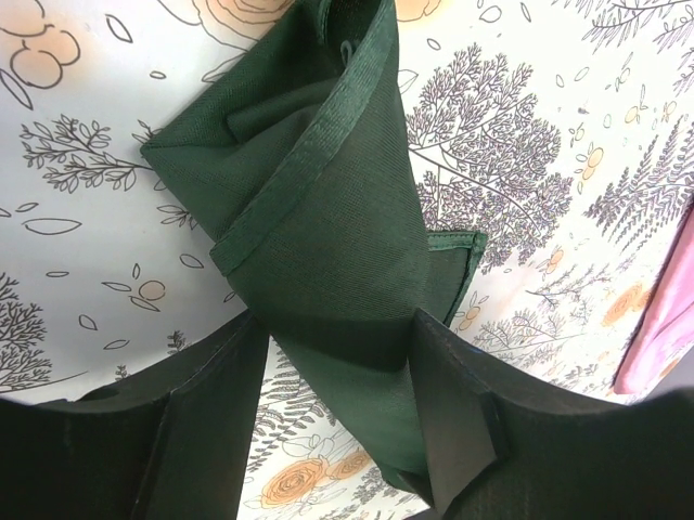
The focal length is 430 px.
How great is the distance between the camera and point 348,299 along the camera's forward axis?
125mm

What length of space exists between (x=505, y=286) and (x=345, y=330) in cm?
12.9

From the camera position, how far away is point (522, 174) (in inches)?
7.11

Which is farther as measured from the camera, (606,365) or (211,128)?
(606,365)

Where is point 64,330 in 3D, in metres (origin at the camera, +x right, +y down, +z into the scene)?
(-0.077, 0.019, 0.118)

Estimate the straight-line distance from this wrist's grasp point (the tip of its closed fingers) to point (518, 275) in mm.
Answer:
127

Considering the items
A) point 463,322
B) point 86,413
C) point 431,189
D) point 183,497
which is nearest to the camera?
point 86,413

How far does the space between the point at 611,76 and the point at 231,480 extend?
0.666 feet

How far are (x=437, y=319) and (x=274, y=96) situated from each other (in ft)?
0.441

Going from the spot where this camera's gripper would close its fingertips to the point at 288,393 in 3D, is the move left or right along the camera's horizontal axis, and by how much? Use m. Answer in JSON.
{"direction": "left", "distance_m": 0.020}

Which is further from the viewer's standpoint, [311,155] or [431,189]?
[431,189]

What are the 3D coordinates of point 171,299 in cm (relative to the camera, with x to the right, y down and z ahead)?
(-5.1, 1.1, 12.9)

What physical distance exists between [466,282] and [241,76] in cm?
13.9

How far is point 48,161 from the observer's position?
9.4 cm

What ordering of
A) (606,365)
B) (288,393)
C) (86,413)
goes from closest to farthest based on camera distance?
1. (86,413)
2. (288,393)
3. (606,365)

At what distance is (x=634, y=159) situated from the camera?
221 mm

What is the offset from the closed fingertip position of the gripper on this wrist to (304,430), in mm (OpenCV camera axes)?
(-16, 64, 59)

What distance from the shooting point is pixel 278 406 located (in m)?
0.186

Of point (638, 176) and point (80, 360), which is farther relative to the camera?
point (638, 176)

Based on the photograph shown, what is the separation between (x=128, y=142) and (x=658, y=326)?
463mm

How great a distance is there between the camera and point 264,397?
0.177m

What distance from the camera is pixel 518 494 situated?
62 millimetres

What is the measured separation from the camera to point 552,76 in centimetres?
15.7

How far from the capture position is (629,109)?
19.4 centimetres

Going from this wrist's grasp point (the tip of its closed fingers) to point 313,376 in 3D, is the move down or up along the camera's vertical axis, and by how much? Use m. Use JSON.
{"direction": "down", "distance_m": 0.021}

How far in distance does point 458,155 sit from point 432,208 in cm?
2.2

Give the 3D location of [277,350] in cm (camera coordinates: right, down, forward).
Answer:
(-2.4, 3.4, 16.6)
